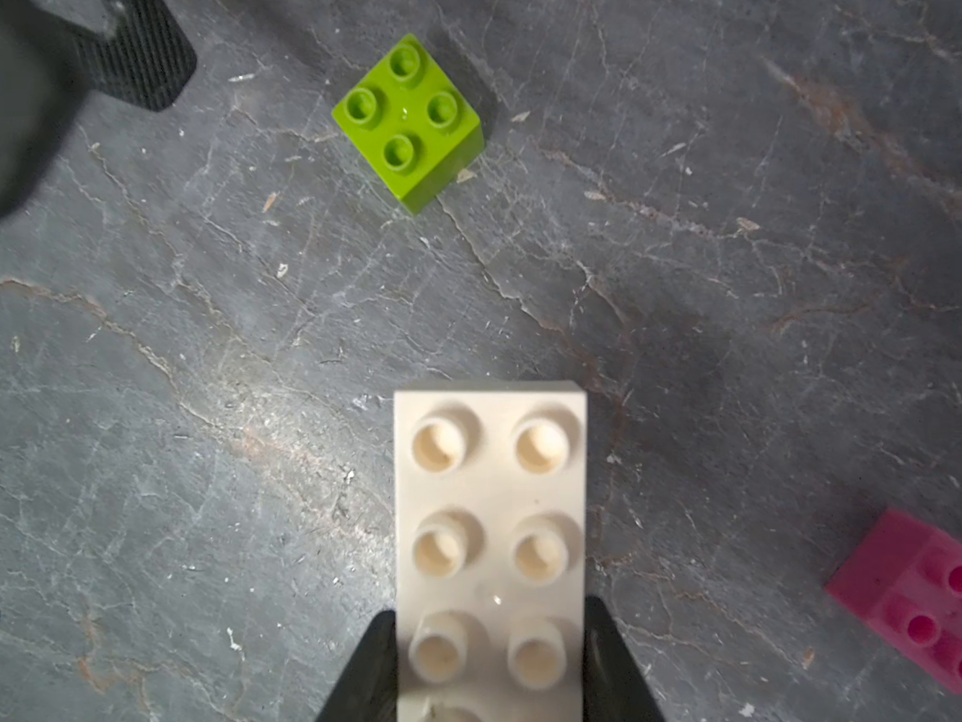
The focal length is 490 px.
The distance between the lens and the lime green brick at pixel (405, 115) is 138 mm.
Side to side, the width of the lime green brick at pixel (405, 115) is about 31 mm.
